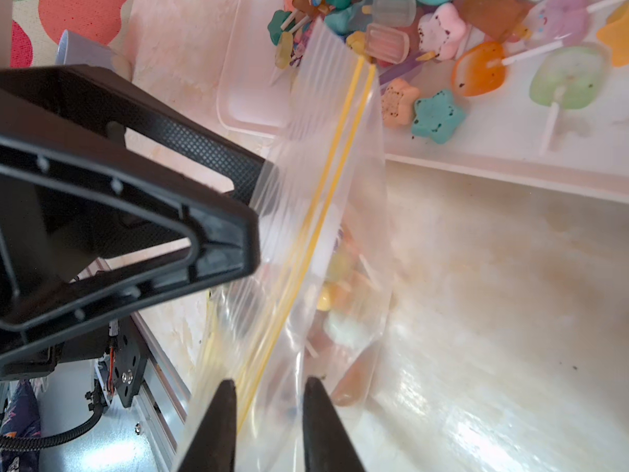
Is the spot at pixel x=397, y=81 more in the foreground than the spot at pixel x=600, y=331? Answer: No.
The spot at pixel x=106, y=174 is how far from the camera? Measure in millimeters. Answer: 68
How far away from the viewer does the spot at pixel x=185, y=197 sit? Measure in millimeters. Answer: 72
